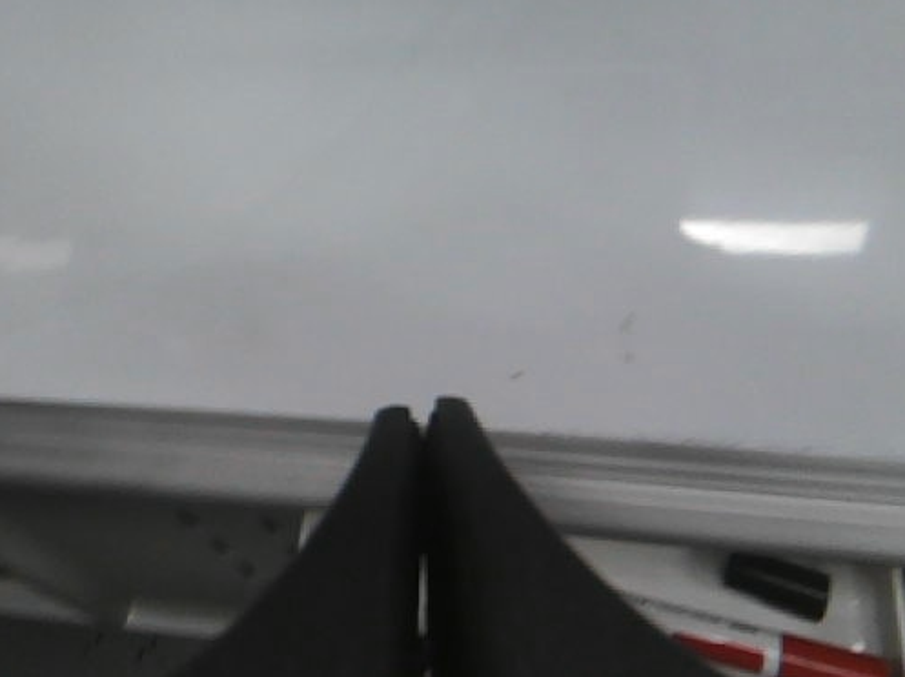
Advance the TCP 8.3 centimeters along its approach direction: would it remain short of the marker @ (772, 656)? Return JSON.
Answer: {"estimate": true}
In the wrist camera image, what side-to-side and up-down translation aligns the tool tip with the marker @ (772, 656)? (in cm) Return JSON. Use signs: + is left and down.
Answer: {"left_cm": -11.5, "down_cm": 16.4}
